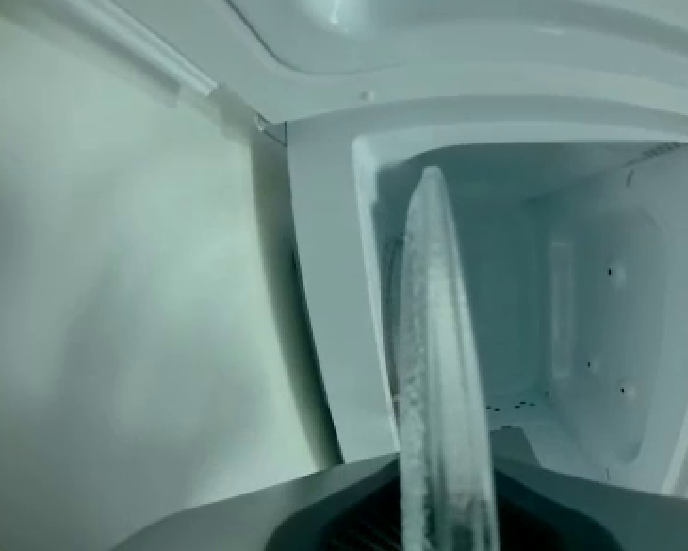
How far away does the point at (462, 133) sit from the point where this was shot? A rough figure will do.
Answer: approximately 4 inches
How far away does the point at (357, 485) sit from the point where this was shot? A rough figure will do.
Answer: approximately 3 inches
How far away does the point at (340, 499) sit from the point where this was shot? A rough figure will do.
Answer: approximately 3 inches
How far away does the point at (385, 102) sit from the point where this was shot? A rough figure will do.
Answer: approximately 4 inches
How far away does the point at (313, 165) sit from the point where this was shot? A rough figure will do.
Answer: approximately 5 inches
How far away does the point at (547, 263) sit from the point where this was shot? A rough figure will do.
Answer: approximately 11 inches
